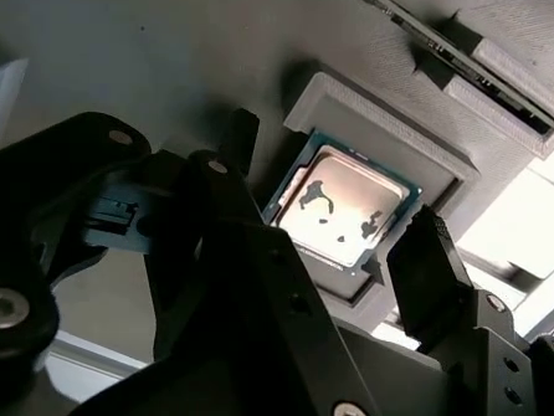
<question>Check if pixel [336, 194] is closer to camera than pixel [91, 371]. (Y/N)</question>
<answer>Y</answer>
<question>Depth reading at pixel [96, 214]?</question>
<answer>105 millimeters</answer>
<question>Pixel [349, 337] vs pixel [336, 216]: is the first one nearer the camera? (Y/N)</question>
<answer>Y</answer>
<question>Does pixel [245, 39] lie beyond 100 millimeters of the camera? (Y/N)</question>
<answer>Y</answer>
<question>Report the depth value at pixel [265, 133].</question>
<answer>147 millimeters</answer>
